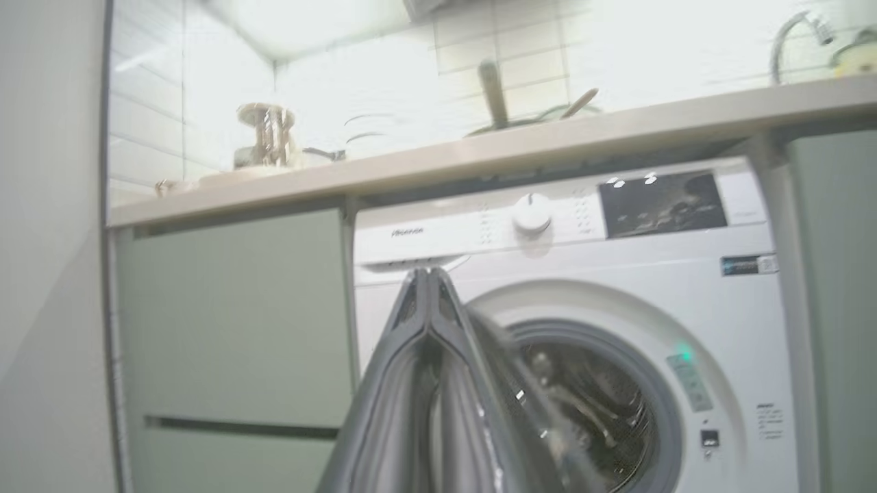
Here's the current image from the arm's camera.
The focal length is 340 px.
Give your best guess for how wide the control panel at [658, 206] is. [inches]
About 3.0 in, judging by the image.
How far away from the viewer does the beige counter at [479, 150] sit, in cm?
Depth: 47.1 cm.
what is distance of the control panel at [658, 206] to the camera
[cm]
It's about 43.6 cm away.
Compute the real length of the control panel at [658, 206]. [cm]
My estimate is 14.1 cm.
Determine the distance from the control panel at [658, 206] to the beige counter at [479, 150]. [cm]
Roughly 24.4 cm.
